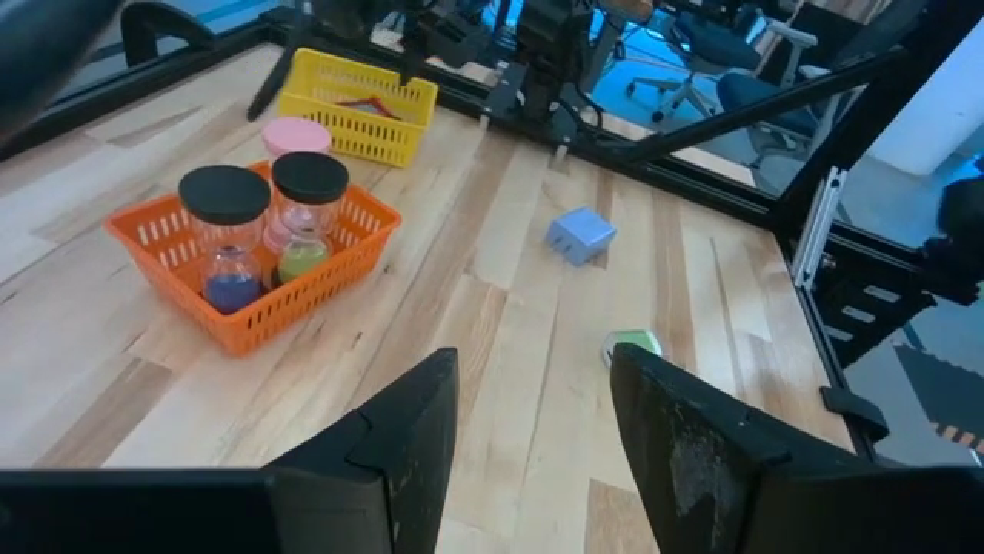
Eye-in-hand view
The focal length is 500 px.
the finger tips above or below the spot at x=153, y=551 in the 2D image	above
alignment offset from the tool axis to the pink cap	left 0.148 meters, up 0.036 meters
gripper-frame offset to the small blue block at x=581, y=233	right 0.073 meters, down 0.065 meters, forward 0.375 meters
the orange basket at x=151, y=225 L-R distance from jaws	left 0.231 meters
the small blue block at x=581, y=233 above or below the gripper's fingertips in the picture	above
